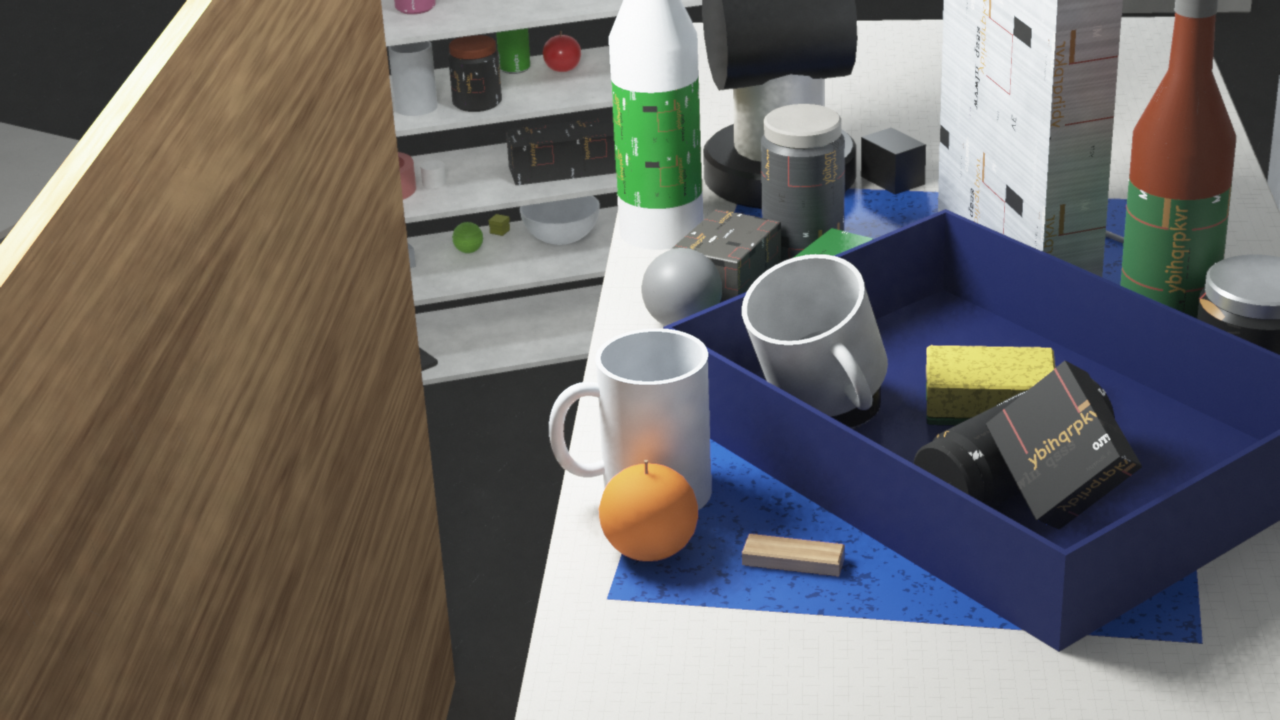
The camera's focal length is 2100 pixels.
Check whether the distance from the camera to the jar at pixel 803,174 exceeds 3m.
Nope
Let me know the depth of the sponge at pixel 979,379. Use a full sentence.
From the lens, the sponge at pixel 979,379 is about 1.57m away.
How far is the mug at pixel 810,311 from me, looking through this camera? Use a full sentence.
In this image, the depth of the mug at pixel 810,311 is roughly 1.58m.
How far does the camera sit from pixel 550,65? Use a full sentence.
Pixel 550,65 has a depth from the camera of 3.51m.
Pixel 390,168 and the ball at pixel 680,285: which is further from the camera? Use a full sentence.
Between pixel 390,168 and the ball at pixel 680,285, the one lying at greater depth is pixel 390,168.
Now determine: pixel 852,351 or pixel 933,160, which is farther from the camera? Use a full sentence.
For pixel 852,351 versus pixel 933,160, the deeper object is pixel 933,160.
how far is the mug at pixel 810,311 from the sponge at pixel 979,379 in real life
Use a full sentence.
A string stretched from the sponge at pixel 979,379 to the mug at pixel 810,311 would measure 0.14m.
